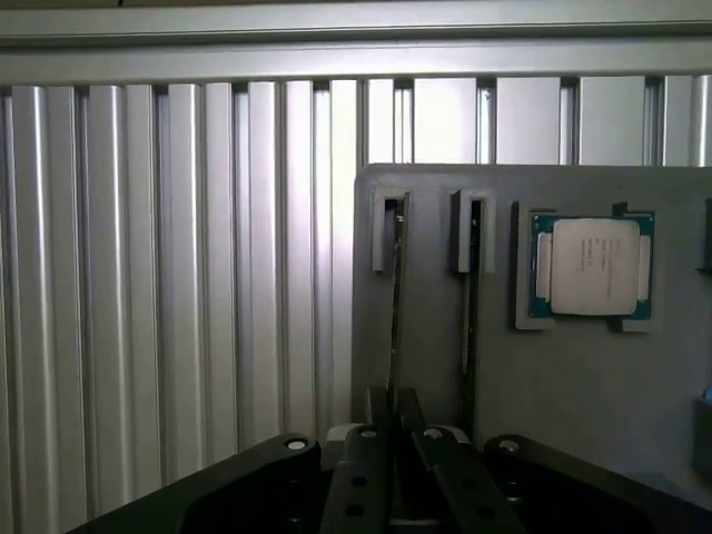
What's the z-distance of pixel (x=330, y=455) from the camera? 10.7 cm
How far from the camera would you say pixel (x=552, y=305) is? 19.0 cm
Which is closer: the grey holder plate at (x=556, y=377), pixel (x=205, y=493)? pixel (x=205, y=493)
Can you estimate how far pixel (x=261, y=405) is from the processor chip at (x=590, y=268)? 16.7 cm
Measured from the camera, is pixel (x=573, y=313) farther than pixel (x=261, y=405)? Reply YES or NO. NO
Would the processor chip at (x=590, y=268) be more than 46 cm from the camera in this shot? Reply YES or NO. NO
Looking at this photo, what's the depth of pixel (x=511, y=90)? 20.9 cm
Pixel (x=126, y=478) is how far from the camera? 22.4 cm
